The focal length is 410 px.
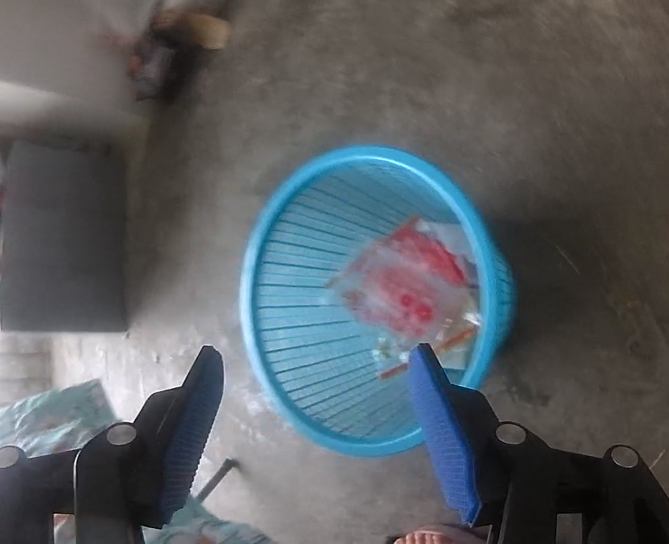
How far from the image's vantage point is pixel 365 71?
2.048ft

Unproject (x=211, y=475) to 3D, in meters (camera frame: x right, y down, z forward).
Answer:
(-0.288, 0.489, 0.853)

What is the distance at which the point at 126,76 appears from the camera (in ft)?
3.55

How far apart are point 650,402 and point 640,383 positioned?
31mm

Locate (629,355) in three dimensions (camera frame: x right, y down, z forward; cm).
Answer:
(35.0, 10.1, 38.2)

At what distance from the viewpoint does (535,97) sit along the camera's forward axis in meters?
0.46

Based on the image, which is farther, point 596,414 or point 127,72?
point 127,72

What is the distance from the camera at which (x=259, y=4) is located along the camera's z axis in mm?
818

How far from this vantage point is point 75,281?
1.03m

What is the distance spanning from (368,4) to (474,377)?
0.65 meters

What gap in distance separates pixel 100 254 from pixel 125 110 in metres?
0.47

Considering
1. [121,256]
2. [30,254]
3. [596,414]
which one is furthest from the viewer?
[121,256]

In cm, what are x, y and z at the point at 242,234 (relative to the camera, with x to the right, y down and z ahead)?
(-18.4, -7.3, 79.3)

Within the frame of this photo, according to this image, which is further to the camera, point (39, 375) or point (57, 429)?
point (39, 375)

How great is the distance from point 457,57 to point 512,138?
0.16m

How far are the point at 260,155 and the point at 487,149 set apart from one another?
1.475 feet

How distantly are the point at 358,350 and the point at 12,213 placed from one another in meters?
1.05

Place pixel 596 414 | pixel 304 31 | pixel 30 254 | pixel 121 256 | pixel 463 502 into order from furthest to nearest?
1. pixel 121 256
2. pixel 30 254
3. pixel 304 31
4. pixel 596 414
5. pixel 463 502

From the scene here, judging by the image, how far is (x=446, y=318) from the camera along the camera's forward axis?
17.90 inches

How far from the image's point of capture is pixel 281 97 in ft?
2.45

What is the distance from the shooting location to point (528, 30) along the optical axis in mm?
456

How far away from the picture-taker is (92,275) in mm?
1077
